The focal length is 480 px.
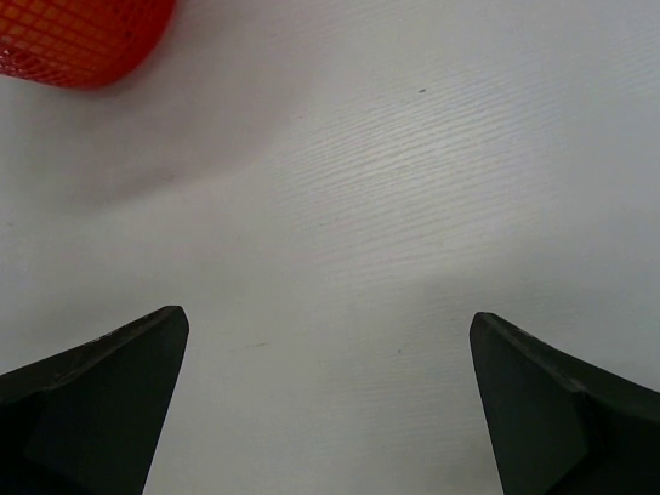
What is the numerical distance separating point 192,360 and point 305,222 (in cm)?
14.4

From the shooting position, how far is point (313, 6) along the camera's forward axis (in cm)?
34.4

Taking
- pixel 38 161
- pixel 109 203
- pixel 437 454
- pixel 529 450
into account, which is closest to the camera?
pixel 529 450

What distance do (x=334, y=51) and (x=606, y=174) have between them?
195 millimetres

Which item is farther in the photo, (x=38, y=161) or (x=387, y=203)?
(x=38, y=161)

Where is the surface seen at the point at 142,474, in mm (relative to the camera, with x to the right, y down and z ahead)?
(-48, 59, 121)

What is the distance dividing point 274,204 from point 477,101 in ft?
0.509

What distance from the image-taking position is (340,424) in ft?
1.080

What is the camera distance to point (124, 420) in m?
0.110

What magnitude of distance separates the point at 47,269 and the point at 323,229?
267 mm

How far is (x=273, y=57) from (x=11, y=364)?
1.211ft

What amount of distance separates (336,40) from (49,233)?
303mm

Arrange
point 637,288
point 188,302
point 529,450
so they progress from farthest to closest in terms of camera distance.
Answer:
point 188,302 → point 637,288 → point 529,450

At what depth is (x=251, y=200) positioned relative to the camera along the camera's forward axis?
358 millimetres

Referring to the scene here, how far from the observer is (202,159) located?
0.374 meters

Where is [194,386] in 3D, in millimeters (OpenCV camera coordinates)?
(-107, 110, 373)

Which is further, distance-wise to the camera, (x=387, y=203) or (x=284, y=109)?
(x=284, y=109)

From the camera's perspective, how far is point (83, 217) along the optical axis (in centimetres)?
41.7

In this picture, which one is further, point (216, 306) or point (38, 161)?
point (38, 161)

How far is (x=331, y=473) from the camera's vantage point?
33.1 cm

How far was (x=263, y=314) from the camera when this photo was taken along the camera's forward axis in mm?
352

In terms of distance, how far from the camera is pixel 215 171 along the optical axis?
37.0 centimetres

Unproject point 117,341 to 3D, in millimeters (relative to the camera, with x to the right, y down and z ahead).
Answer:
(-50, 22, 113)
